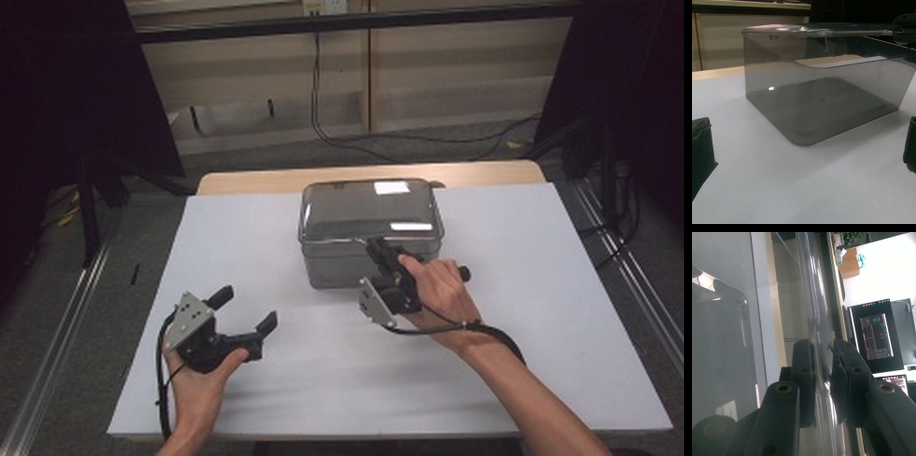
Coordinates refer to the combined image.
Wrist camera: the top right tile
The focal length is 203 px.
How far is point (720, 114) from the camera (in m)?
0.286
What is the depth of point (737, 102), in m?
0.319
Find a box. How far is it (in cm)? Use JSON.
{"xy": [823, 93], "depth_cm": 21.0}
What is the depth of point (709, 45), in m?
1.414
